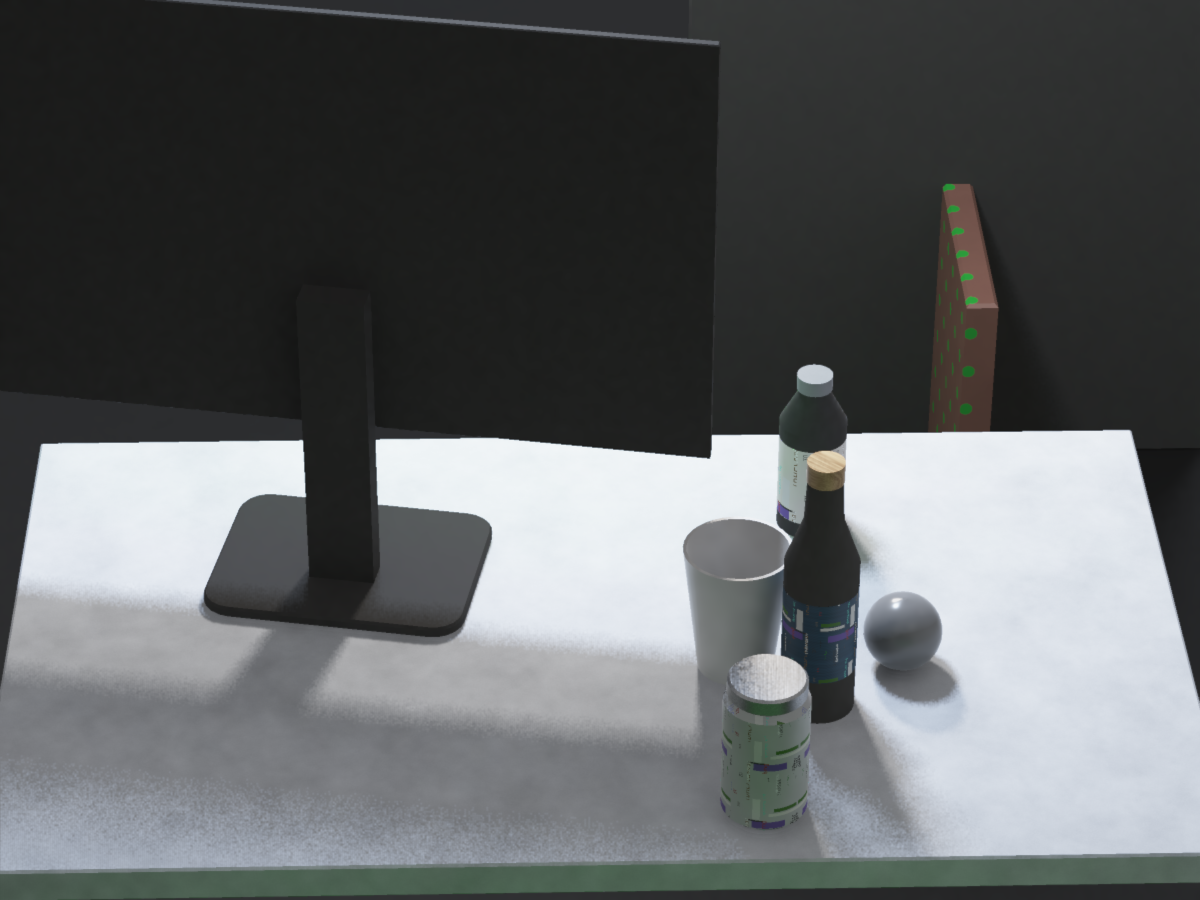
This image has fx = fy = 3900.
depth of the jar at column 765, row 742 ~2.93m.
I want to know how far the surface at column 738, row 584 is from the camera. ~3.07m.
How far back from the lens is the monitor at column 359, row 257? ~3.10m.
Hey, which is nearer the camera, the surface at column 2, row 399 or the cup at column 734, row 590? The cup at column 734, row 590.
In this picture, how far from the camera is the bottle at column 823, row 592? ~3.03m.
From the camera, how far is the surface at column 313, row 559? ~3.24m.
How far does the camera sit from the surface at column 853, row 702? ~3.12m.
